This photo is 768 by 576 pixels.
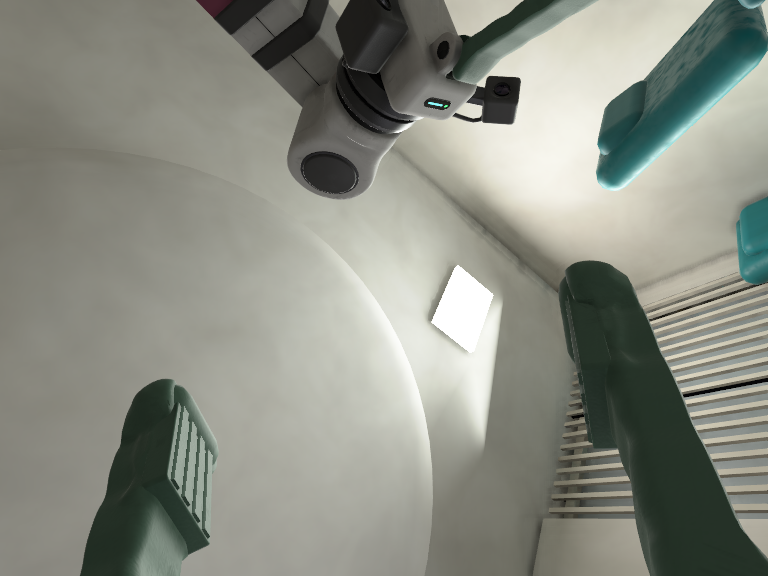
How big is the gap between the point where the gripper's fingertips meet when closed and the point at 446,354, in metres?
2.58

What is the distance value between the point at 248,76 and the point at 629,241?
2407mm

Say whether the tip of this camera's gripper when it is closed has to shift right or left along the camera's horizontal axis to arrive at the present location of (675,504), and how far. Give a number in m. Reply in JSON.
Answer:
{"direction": "right", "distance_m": 0.040}

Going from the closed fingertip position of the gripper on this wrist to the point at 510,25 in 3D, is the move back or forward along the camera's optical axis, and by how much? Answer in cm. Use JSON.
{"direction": "forward", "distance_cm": 9.3}

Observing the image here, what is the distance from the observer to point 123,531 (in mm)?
90

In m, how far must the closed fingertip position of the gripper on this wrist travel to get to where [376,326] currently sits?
1.99

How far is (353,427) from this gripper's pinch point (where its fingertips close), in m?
1.83

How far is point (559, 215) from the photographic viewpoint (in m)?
2.96

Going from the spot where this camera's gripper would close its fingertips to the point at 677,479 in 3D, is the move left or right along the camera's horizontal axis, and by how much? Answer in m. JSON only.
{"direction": "right", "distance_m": 0.042}

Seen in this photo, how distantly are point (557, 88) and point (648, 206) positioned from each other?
0.86m

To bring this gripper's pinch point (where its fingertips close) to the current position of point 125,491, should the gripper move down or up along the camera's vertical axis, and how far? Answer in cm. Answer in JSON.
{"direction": "down", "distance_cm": 2.1}

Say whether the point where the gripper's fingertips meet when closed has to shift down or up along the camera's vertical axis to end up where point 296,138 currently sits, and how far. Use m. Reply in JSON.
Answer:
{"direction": "up", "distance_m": 0.128}

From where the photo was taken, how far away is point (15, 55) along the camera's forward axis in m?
2.03

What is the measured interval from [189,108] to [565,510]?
2781mm

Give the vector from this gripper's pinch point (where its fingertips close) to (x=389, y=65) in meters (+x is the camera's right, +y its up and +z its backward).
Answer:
(0.005, 0.149, -0.142)

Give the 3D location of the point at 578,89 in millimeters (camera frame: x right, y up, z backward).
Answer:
(963, 983, -2387)

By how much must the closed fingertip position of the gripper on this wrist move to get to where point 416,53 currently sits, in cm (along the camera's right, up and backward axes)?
(1.9, 14.8, -12.7)

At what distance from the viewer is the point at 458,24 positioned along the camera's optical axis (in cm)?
238.6

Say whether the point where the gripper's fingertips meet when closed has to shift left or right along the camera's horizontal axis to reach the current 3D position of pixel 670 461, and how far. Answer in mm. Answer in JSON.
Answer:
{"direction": "right", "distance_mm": 43}

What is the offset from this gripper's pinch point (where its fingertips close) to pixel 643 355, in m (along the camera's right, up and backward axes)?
(0.052, 0.008, 0.042)
